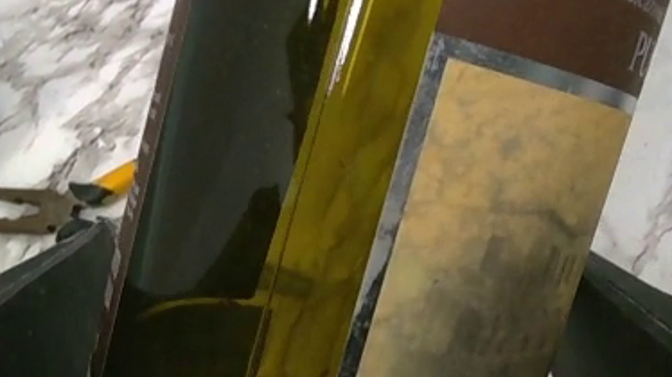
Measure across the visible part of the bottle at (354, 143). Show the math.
Physical size ≈ 6.3 cm
Endpoints: (155, 93), (601, 205)
Size in pixels = √((601 - 155)² + (205 - 93)²) = 460 px
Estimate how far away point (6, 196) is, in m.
0.402
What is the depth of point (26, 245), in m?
0.396
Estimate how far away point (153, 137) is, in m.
0.096
